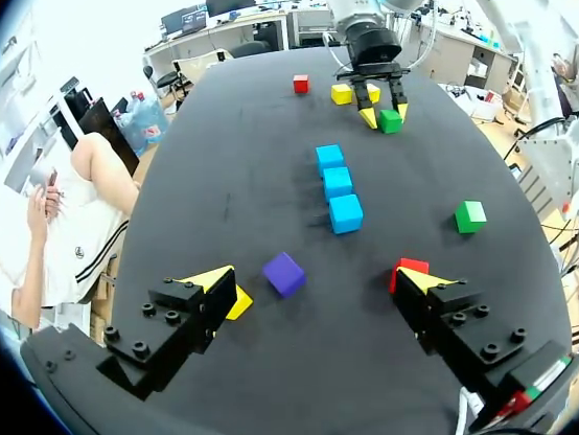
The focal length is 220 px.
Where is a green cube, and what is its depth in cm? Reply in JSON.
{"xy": [469, 215], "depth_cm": 21.7}
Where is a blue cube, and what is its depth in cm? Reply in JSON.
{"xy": [347, 215], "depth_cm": 22.7}
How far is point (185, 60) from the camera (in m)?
1.176
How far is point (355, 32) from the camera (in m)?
0.283
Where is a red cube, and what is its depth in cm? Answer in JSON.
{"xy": [300, 81], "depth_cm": 42.4}
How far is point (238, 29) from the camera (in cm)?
226.3
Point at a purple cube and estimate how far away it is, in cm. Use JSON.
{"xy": [281, 271], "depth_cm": 19.3}
